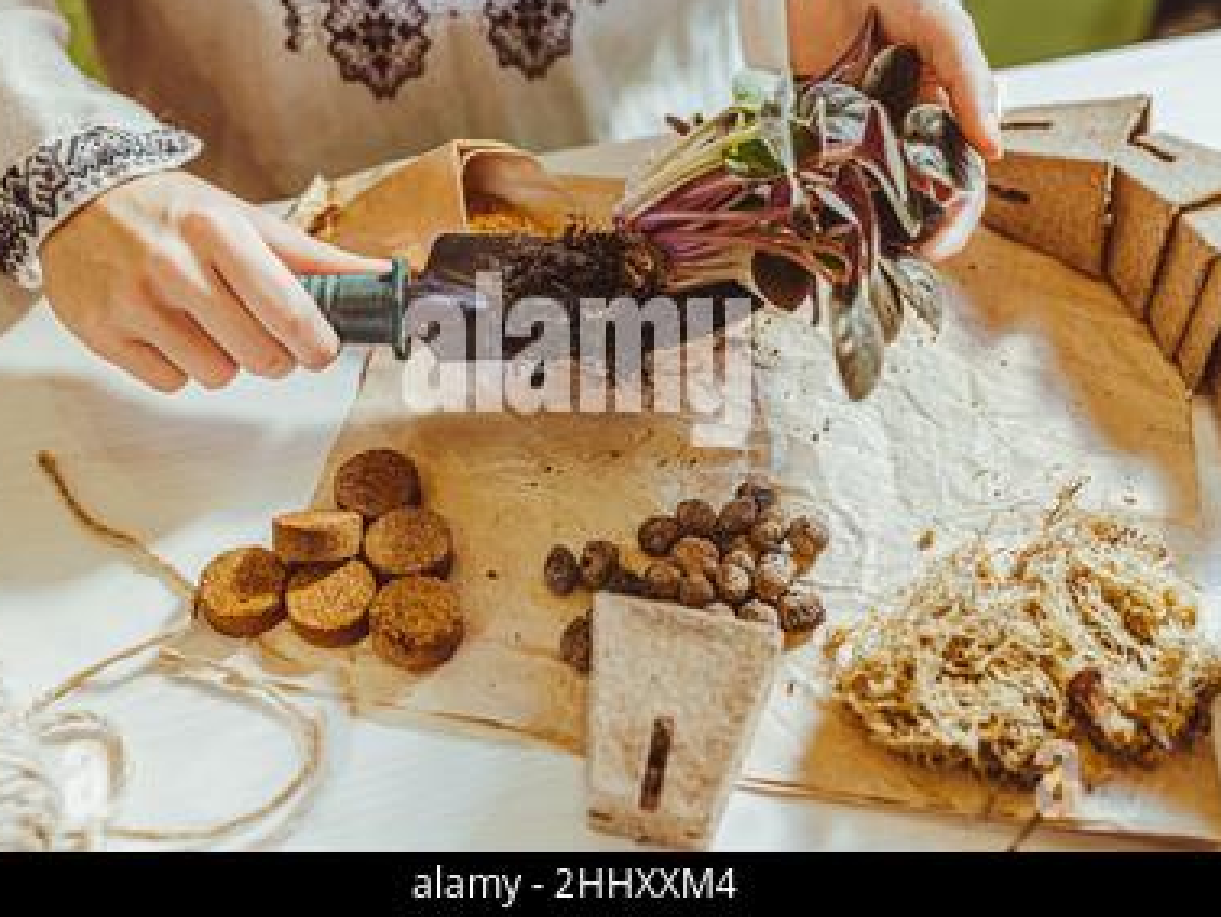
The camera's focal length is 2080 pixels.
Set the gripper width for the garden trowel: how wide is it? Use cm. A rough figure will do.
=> 5cm.
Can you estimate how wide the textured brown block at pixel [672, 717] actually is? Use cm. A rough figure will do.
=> 6cm.
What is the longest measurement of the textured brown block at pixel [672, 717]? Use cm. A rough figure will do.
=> 9cm.
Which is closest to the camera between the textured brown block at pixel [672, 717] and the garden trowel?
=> The textured brown block.
